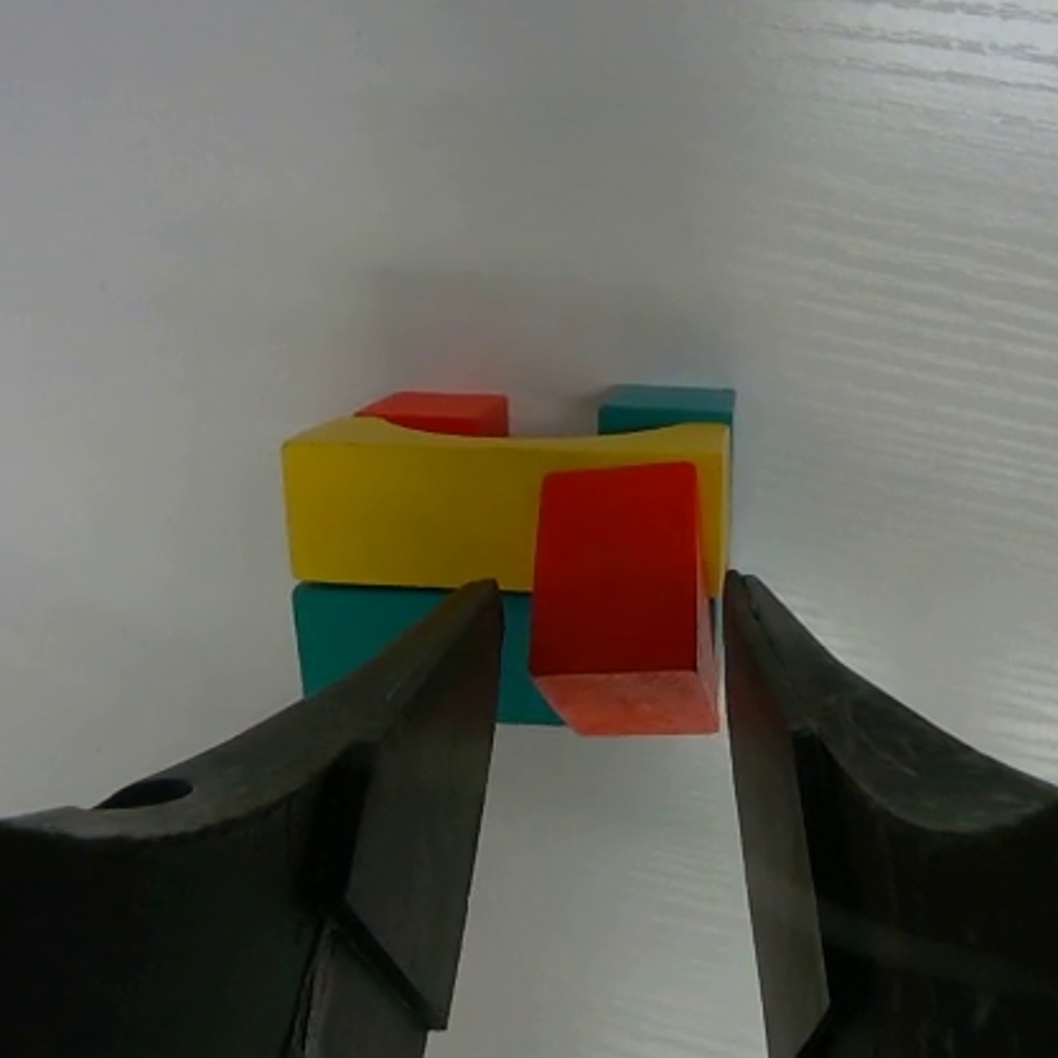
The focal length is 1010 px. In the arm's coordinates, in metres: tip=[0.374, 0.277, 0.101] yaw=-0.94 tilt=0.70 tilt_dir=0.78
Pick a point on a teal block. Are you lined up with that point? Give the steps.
Teal block: at (632, 410)
Going straight down, the gripper lands at: (613, 595)
Offset right in the image ≈ -0.003 m
Offset up in the image ≈ 0.022 m
Image right, in the arm's axes = (cos(yaw), sin(yaw)) = (cos(-0.94), sin(-0.94)) = (0.590, -0.808)
Image up, in the arm's axes = (-sin(yaw), cos(yaw)) = (0.808, 0.590)
Move = offset right · image right + offset up · image up = -0.003 · (0.590, -0.808) + 0.022 · (0.808, 0.590) = (0.016, 0.015) m
Target = tip + move = (0.374, 0.277) + (0.016, 0.015) = (0.390, 0.292) m
Length of the move = √(0.016² + 0.015²) = 0.022 m
Lined up (within 0.02 m)? 0.022 ≥ 0.02, so no
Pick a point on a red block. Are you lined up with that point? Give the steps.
Red block: at (621, 652)
Going straight down, the gripper lands at: (613, 595)
Offset right in the image ≈ 0.001 m
Offset up in the image ≈ -0.007 m
Image right, in the arm's axes = (cos(yaw), sin(yaw)) = (cos(-0.94), sin(-0.94)) = (0.590, -0.808)
Image up, in the arm's axes = (-sin(yaw), cos(yaw)) = (0.808, 0.590)
Move = offset right · image right + offset up · image up = 0.001 · (0.590, -0.808) + (-0.007) · (0.808, 0.590) = (-0.005, -0.005) m
Target = tip + move = (0.374, 0.277) + (-0.005, -0.005) = (0.369, 0.272) m
Length of the move = √((-0.005)² + (-0.005)²) = 0.007 m
Lined up (within 0.02 m)? 0.007 < 0.02, so yes
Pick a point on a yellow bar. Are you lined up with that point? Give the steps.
Yellow bar: at (390, 507)
Going straight down, the gripper lands at: (613, 595)
Offset right in the image ≈ -0.042 m
Offset up in the image ≈ 0.009 m
Image right, in the arm's axes = (cos(yaw), sin(yaw)) = (cos(-0.94), sin(-0.94)) = (0.590, -0.808)
Image up, in the arm's axes = (-sin(yaw), cos(yaw)) = (0.808, 0.590)
Move = offset right · image right + offset up · image up = -0.042 · (0.590, -0.808) + 0.009 · (0.808, 0.590) = (-0.018, 0.039) m
Target = tip + move = (0.374, 0.277) + (-0.018, 0.039) = (0.356, 0.316) m
Length of the move = √((-0.018)² + 0.039²) = 0.043 m
Lined up (within 0.02 m)? 0.043 ≥ 0.02, so no
